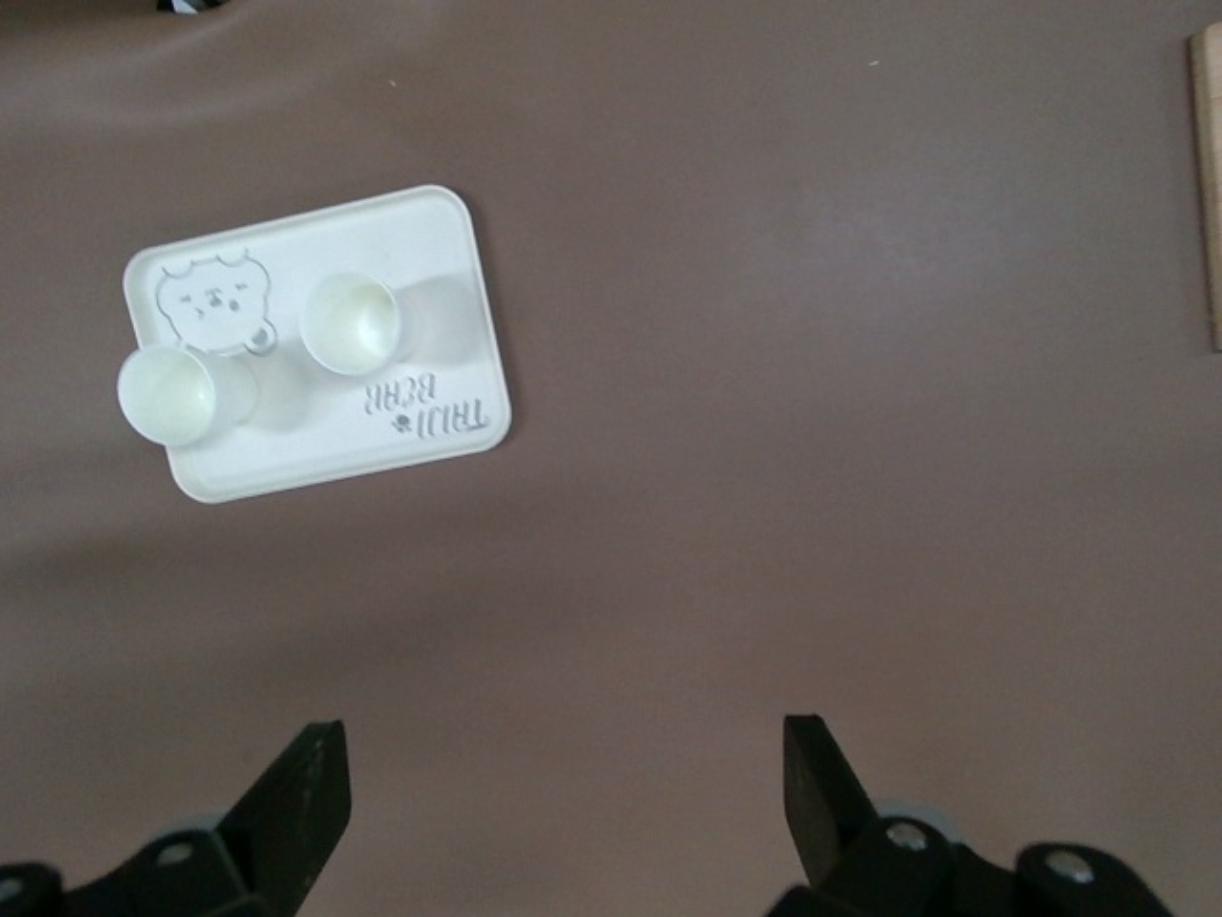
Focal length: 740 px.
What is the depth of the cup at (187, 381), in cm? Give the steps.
True span ≈ 7.6 cm
Endpoints: (187, 348), (187, 444)
Apparent span = 444 - 348 = 96 px
Distance = focal length * true span / apparent span = 740 * 7.6 / 96 = 58.6 cm
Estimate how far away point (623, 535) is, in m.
0.634
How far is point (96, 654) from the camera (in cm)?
68.9
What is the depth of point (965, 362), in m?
0.594
